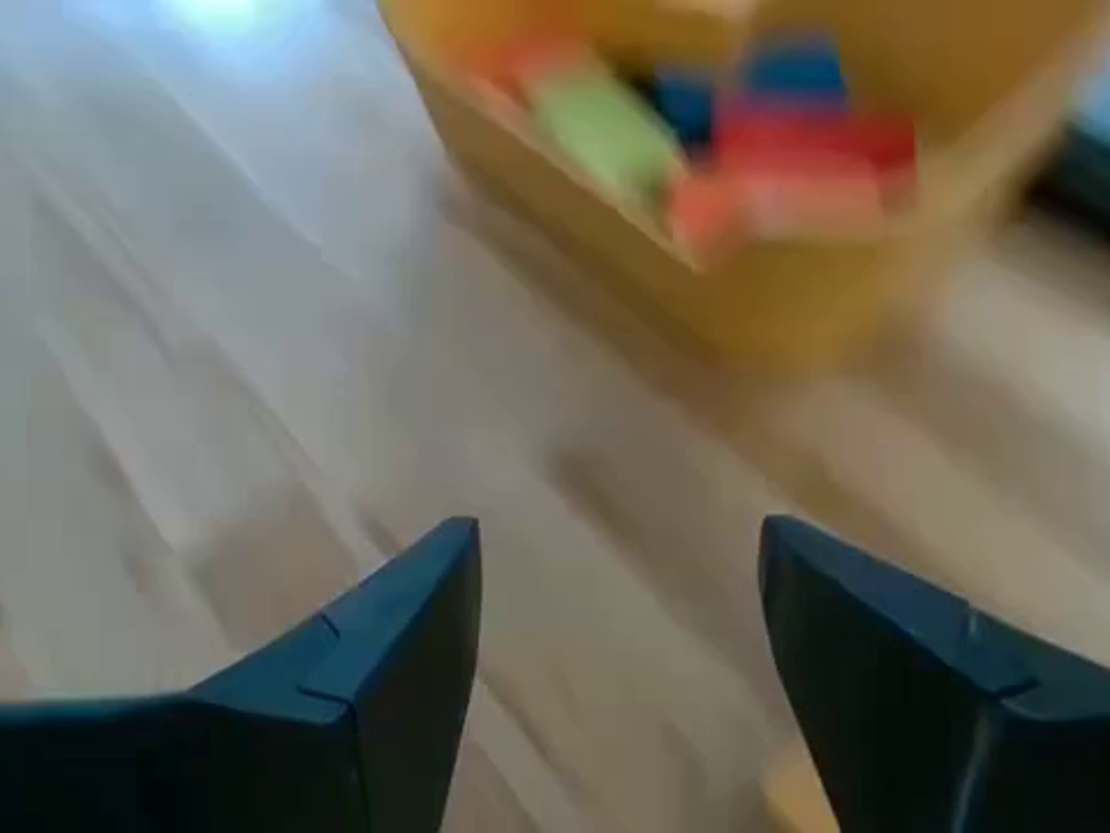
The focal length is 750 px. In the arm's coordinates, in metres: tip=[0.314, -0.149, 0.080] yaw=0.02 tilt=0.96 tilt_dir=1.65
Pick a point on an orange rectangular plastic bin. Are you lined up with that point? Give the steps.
Orange rectangular plastic bin: pixel (977, 65)
Going straight down, the gripper lands at: (631, 699)
Error right in the image ≈ 0.114 m
Error up in the image ≈ 0.171 m
Image right, in the arm's axes = (cos(yaw), sin(yaw)) = (cos(0.02), sin(0.02)) = (1.000, 0.020)
Image up, in the arm's axes = (-sin(yaw), cos(yaw)) = (-0.020, 1.000)
Move = error right · image right + error up · image up = 0.114 · (1.000, 0.020) + 0.171 · (-0.020, 1.000) = (0.111, 0.173) m
New position = tip + move = (0.314, -0.149) + (0.111, 0.173) = (0.425, 0.024) m
Length of the move = √(0.111² + 0.173²) = 0.206 m
Lined up (within 0.02 m)? 0.206 ≥ 0.02, so no
